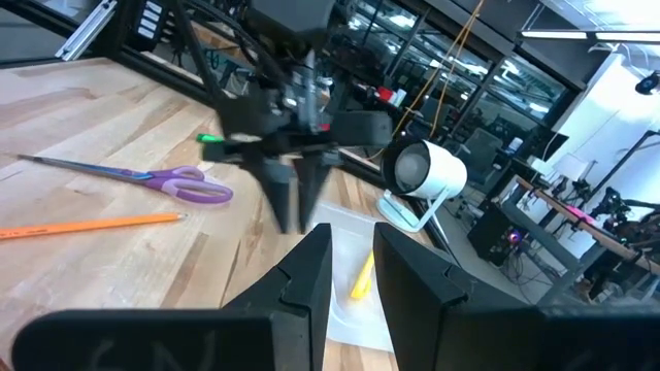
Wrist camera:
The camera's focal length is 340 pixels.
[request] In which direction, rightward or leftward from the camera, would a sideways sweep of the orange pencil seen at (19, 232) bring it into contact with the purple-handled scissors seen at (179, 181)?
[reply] Rightward
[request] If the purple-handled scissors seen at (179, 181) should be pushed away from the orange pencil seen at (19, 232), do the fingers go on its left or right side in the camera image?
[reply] Left
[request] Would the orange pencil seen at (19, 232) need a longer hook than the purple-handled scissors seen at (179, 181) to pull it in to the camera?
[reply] No
